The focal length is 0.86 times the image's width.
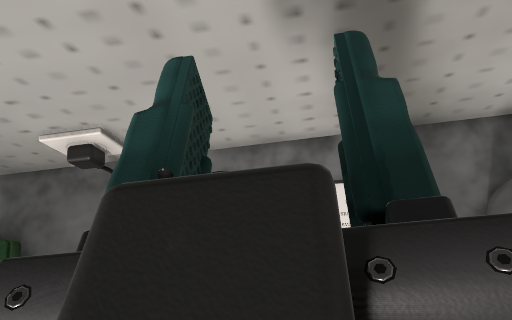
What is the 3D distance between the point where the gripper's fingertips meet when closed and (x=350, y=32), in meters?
0.032

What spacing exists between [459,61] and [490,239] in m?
0.427

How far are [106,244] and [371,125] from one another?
0.073 m

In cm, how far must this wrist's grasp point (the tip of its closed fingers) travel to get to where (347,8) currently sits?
22.3

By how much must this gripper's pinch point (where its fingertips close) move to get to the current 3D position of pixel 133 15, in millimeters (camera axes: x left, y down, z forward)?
(98, -82, 182)

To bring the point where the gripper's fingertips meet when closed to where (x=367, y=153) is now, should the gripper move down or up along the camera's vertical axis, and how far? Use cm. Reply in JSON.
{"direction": "down", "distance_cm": 2.7}

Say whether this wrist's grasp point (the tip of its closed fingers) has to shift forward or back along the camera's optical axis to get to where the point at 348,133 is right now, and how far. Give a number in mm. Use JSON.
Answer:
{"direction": "back", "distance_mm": 48}

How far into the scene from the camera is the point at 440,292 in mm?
63

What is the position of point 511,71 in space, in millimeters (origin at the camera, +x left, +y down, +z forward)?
(-273, -95, 474)

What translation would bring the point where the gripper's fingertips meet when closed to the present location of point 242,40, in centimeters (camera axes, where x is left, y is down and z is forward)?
(1.6, -7.4, 22.5)

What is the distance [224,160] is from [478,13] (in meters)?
0.383

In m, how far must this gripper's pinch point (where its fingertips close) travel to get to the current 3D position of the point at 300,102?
0.363

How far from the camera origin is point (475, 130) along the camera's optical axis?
0.600 meters

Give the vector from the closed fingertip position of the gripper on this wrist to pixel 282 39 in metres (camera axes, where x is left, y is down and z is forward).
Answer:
(-0.019, -0.076, 0.228)

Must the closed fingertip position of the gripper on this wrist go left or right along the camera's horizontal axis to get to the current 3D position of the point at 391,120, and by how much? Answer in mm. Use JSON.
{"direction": "right", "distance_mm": 28}

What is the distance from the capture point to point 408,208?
8.5 cm

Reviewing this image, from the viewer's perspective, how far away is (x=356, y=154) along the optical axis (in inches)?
4.00

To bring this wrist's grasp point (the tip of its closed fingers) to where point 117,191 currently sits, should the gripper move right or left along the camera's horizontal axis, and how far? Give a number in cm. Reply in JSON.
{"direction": "left", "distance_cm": 2.3}

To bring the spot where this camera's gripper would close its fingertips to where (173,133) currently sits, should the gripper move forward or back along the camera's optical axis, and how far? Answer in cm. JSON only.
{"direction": "back", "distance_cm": 3.6}

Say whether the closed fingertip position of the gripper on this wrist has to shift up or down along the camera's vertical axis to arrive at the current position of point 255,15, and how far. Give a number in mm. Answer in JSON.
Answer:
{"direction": "up", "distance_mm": 85}
